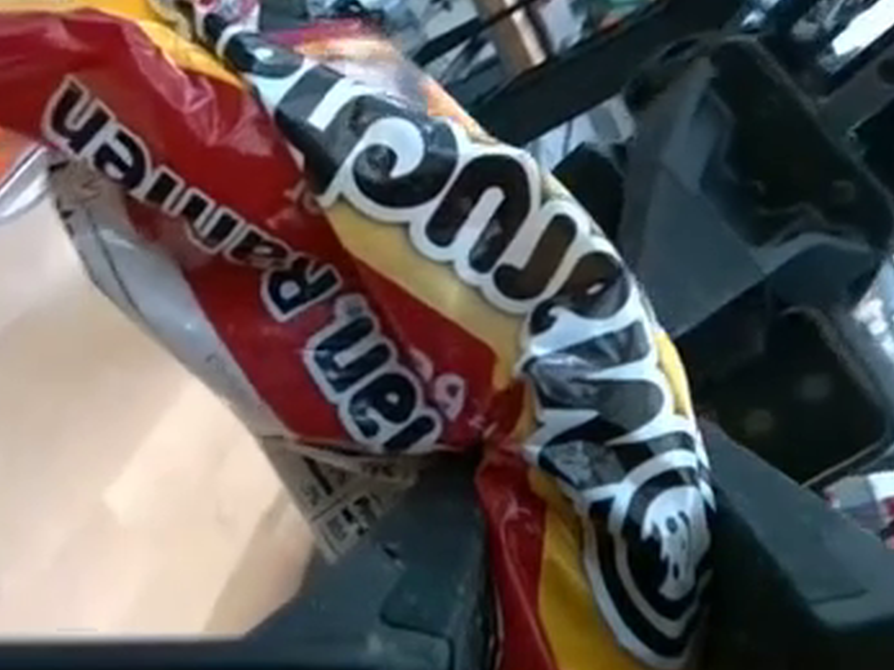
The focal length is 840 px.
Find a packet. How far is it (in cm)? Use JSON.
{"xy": [346, 251], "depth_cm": 9.1}
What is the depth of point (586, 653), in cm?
8.0
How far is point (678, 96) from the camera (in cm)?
17.2
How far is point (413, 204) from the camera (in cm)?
9.0
